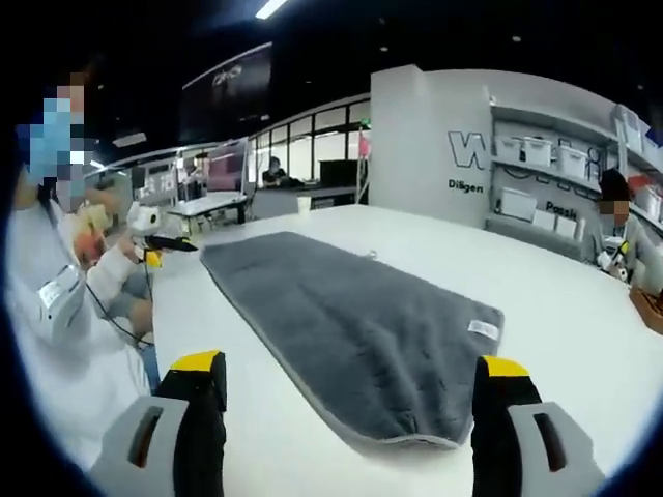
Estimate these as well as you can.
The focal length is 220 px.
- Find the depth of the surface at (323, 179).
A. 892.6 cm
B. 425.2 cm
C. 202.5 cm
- B.
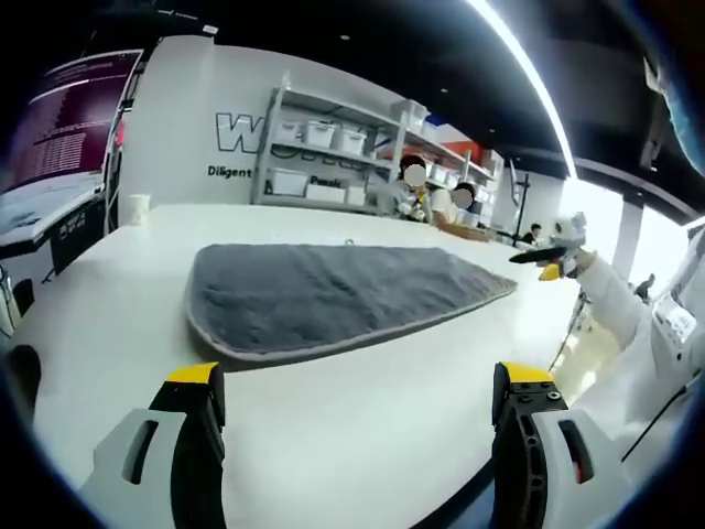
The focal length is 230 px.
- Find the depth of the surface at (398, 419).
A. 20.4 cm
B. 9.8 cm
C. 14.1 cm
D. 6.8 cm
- C.
